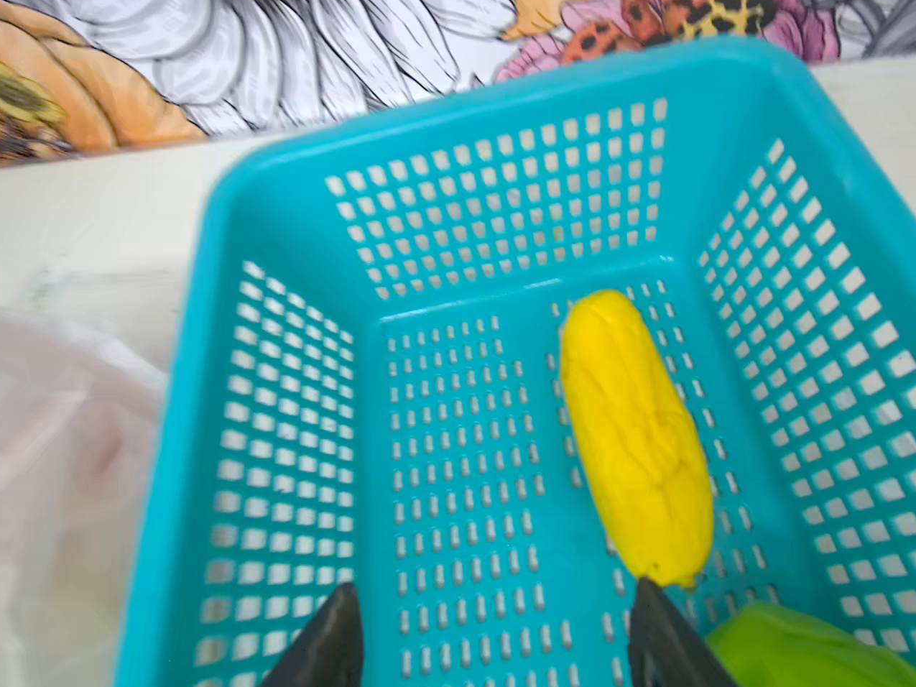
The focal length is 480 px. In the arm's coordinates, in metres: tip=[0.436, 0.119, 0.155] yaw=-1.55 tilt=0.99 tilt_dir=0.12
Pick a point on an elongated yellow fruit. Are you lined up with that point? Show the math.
Elongated yellow fruit: pixel (636, 442)
Going straight down, the gripper lands at: (546, 614)
Error right in the picture: about 0.042 m
Error up in the picture: about 0.056 m
Picture right, in the arm's axes = (cos(yaw), sin(yaw)) = (cos(-1.55), sin(-1.55)) = (0.021, -1.000)
Picture up, in the arm's axes = (-sin(yaw), cos(yaw)) = (1.000, 0.021)
Move = error right * picture right + error up * picture up = 0.042 * (0.021, -1.000) + 0.056 * (1.000, 0.021) = (0.057, -0.041) m
Target = tip + move = (0.436, 0.119) + (0.057, -0.041) = (0.493, 0.078) m
Distance to move = sqrt(0.057^2 + (-0.041)^2) = 0.070 m
Lined up (within 0.02 m)? 0.070 >= 0.02, so no
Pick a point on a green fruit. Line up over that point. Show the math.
Green fruit: pixel (817, 675)
Going straight down, the gripper lands at: (546, 614)
Error right in the picture: about 0.085 m
Error up in the picture: about -0.016 m
Picture right, in the arm's axes = (cos(yaw), sin(yaw)) = (cos(-1.55), sin(-1.55)) = (0.021, -1.000)
Picture up, in the arm's axes = (-sin(yaw), cos(yaw)) = (1.000, 0.021)
Move = error right * picture right + error up * picture up = 0.085 * (0.021, -1.000) + (-0.016) * (1.000, 0.021) = (-0.014, -0.085) m
Target = tip + move = (0.436, 0.119) + (-0.014, -0.085) = (0.422, 0.034) m
Distance to move = sqrt((-0.014)^2 + (-0.085)^2) = 0.086 m
Lined up to begin with (within 0.02 m)? 0.086 >= 0.02, so no
